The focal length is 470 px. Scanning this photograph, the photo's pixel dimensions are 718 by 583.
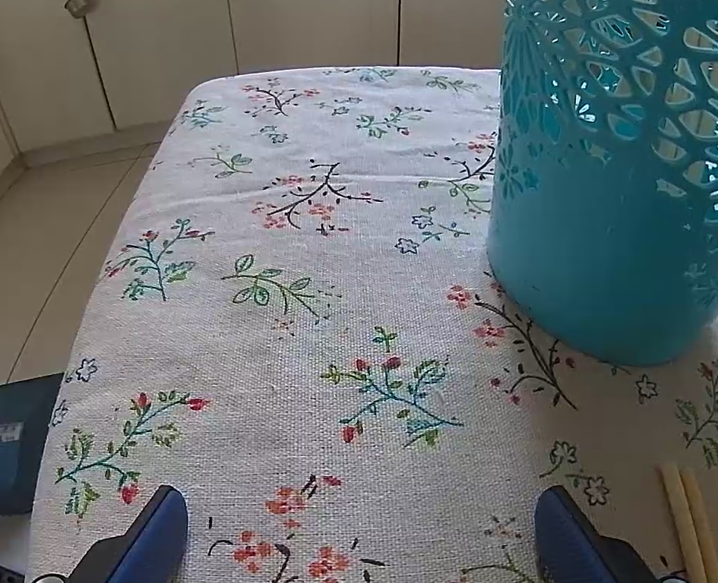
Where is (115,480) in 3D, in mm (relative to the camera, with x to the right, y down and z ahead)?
(-71, 52, 113)

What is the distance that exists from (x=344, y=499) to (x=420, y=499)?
0.066ft

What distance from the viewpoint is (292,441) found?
12.5 centimetres

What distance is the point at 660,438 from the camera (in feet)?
0.404

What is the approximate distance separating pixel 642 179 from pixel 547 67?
37 millimetres

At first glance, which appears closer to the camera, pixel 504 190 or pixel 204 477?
pixel 204 477

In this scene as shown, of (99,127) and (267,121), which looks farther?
(99,127)

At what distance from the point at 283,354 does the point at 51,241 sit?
1.027m

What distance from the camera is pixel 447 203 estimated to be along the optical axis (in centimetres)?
20.4

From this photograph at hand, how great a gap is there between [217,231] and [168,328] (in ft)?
0.171

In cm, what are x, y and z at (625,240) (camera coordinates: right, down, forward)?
(7.2, -1.6, 11.2)

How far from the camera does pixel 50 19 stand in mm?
826

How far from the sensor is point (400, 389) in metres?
0.137

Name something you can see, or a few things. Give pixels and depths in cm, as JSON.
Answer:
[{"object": "basket", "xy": [665, 173], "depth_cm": 9.1}, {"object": "tablecloth", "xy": [285, 325], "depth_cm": 15.4}]

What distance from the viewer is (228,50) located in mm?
959

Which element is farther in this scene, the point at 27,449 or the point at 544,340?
the point at 27,449

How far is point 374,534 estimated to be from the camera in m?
0.106

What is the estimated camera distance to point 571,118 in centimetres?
10.4
